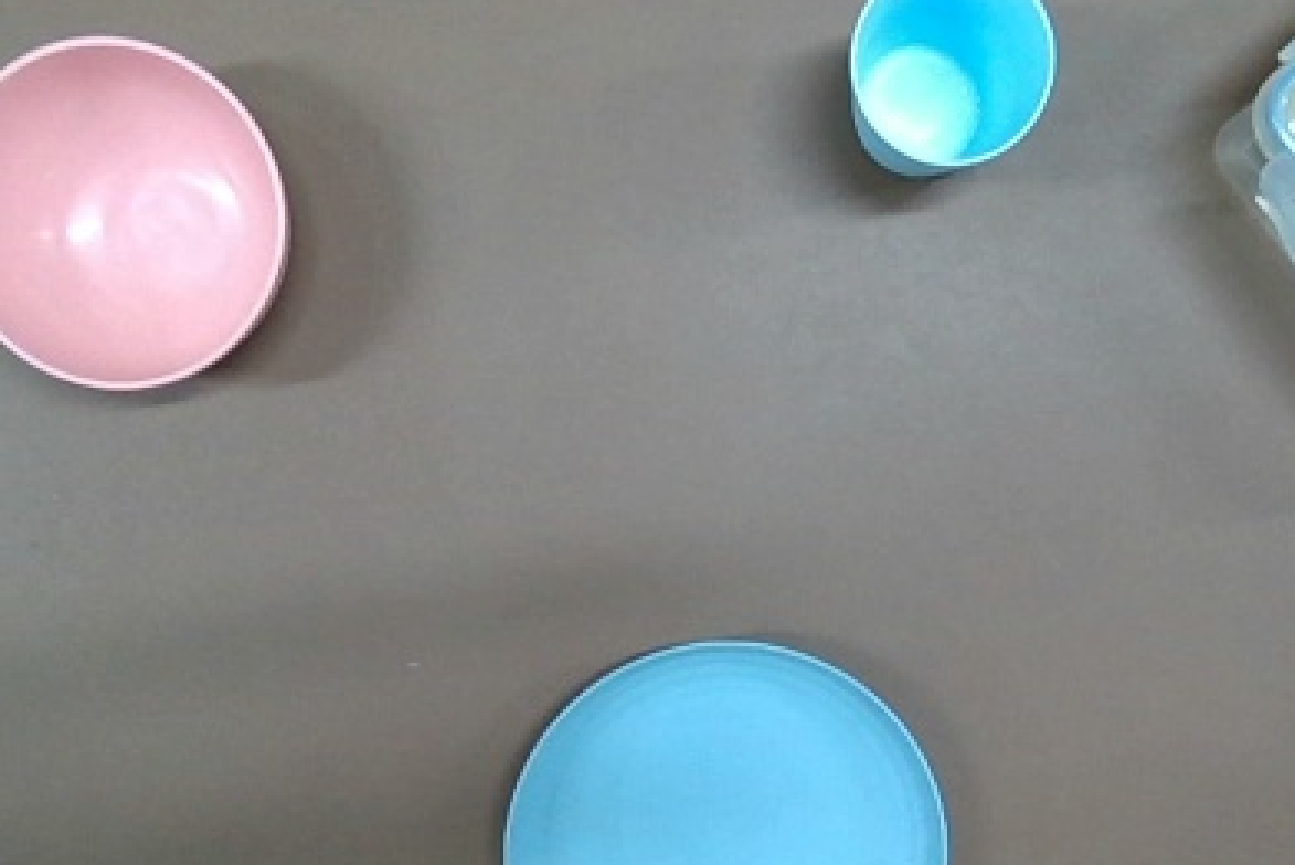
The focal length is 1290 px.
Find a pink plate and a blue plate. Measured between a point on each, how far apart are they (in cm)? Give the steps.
Pink plate: pixel (114, 200), depth ~ 54.1 cm
Blue plate: pixel (723, 820), depth ~ 59.6 cm
Difference in the image plane ~ 37.5 cm
Depth difference = 59.6 - 54.1 = 5.5 cm
Total distance = sqrt(difference in the image plane**2 + depth difference**2) = sqrt(37.5**2 + 5.5**2) = 37.9 cm
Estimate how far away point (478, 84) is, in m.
0.550
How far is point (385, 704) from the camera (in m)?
0.586
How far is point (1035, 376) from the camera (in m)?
0.572
